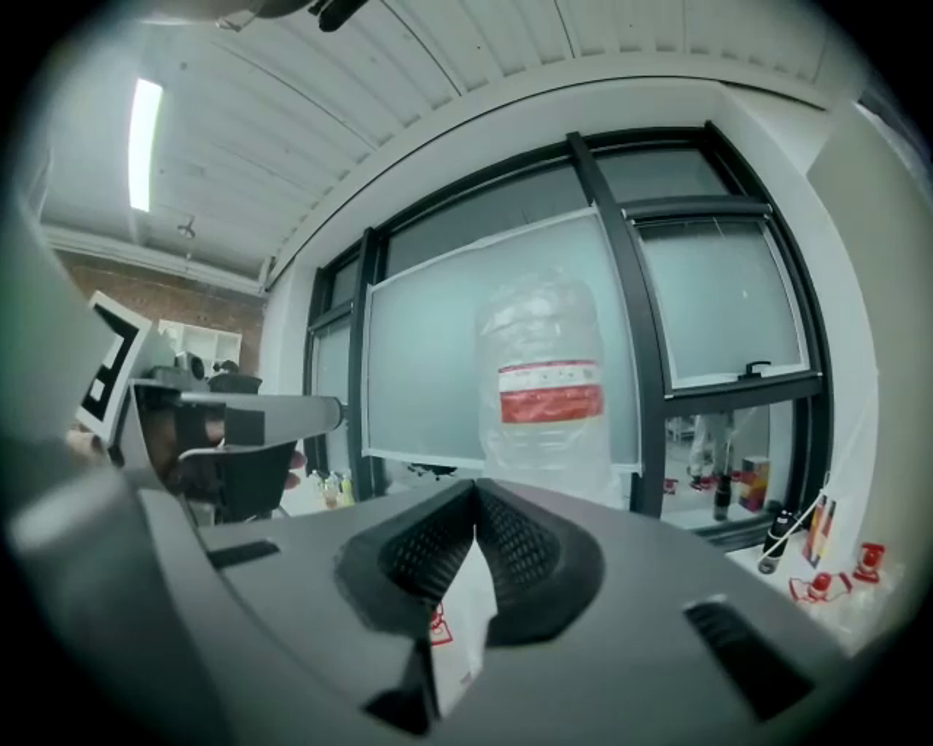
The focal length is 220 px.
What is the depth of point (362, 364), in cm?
148.5
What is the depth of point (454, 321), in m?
1.178
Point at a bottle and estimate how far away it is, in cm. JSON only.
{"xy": [540, 343], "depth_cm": 35.0}
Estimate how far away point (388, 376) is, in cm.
138.1
